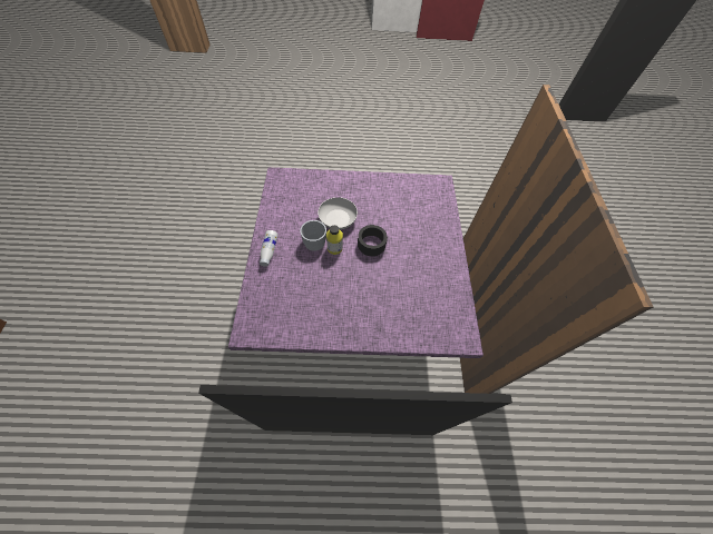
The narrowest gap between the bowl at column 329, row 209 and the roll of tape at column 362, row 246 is 43 millimetres.
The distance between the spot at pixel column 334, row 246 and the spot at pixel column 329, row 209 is 196 millimetres.
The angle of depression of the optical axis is 59 degrees.
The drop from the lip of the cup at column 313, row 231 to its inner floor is 64 millimetres.
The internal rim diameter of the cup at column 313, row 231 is 78 millimetres.
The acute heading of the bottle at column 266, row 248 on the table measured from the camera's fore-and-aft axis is 1 degree.
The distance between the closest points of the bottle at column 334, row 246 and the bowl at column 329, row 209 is 30 millimetres.
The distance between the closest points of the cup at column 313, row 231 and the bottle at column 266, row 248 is 87 millimetres.
